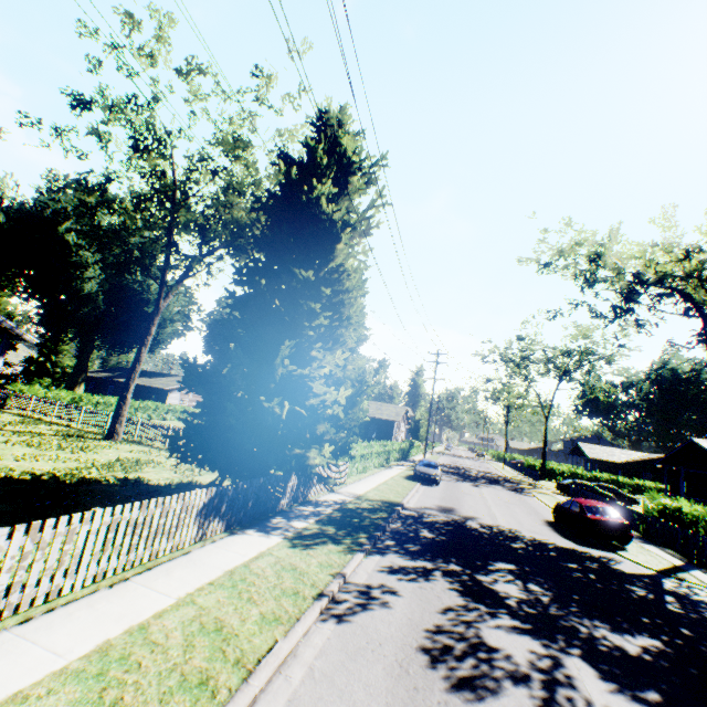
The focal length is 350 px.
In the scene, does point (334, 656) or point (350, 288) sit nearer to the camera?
point (334, 656)

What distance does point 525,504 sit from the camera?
24250 mm

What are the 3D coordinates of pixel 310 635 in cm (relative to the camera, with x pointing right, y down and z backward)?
(-69, 458, -574)

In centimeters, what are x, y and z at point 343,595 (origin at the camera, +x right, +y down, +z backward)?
(-21, 495, -722)

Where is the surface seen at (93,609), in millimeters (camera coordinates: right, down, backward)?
(-3884, 3818, -5277)

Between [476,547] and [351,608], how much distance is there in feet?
23.2

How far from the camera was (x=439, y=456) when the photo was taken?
62.3 meters

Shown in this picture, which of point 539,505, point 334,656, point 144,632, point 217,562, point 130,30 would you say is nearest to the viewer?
point 144,632

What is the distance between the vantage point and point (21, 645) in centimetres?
436

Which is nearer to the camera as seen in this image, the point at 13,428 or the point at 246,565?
the point at 246,565

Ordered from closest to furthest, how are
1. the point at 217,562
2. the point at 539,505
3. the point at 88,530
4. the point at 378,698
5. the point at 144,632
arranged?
the point at 378,698, the point at 144,632, the point at 88,530, the point at 217,562, the point at 539,505

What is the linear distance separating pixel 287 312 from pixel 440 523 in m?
10.7

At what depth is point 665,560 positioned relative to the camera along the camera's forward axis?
1458cm

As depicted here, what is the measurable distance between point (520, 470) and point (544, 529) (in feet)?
143

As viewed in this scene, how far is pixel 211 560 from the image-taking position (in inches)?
296

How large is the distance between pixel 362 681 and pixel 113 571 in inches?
186

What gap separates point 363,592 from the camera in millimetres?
7512

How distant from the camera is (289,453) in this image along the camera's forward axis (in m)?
11.5

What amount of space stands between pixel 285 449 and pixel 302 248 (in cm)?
683

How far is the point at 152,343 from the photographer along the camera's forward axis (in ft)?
153

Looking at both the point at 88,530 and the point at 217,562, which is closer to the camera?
the point at 88,530

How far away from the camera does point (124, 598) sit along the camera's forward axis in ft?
18.6

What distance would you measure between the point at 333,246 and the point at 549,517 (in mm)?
19766
